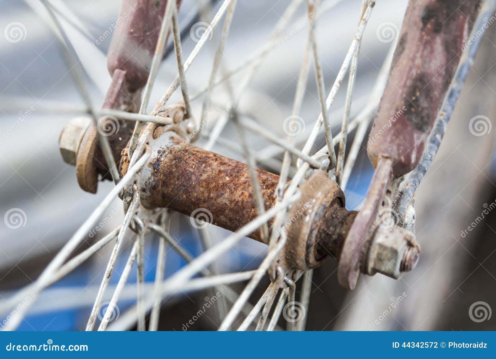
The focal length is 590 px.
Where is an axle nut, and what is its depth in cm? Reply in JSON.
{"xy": [391, 253], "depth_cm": 17.8}
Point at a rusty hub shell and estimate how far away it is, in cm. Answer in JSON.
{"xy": [236, 200], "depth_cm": 20.1}
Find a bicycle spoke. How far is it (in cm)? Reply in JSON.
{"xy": [295, 113], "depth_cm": 18.0}
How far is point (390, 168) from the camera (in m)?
0.185
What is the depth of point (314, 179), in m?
0.193
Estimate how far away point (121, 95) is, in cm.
22.8
